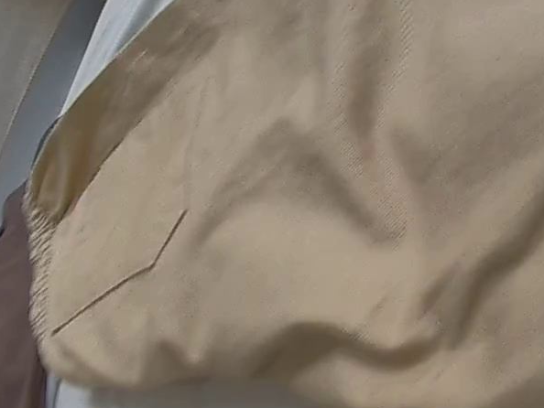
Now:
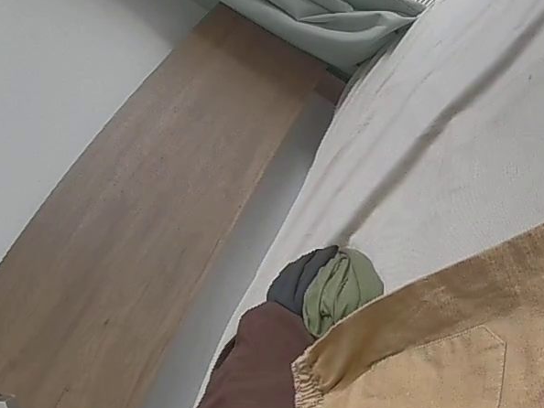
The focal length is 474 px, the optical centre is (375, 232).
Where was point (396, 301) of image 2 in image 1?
[103, 85]
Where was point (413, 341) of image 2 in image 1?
[129, 125]
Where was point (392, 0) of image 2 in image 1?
out of view
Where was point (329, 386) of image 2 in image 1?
[60, 212]
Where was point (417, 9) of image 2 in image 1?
out of view
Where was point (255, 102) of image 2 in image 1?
out of view
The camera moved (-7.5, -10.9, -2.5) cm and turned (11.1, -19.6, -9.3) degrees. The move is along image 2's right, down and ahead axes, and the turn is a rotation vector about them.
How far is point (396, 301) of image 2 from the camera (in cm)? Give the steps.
Match in image 1: (103, 85)
Lens distortion: too large to triangulate
Estimated depth ≈ 36.3 cm
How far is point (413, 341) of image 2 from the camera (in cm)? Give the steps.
Match in image 1: (129, 125)
Lens distortion: too large to triangulate
Estimated depth ≈ 35.6 cm
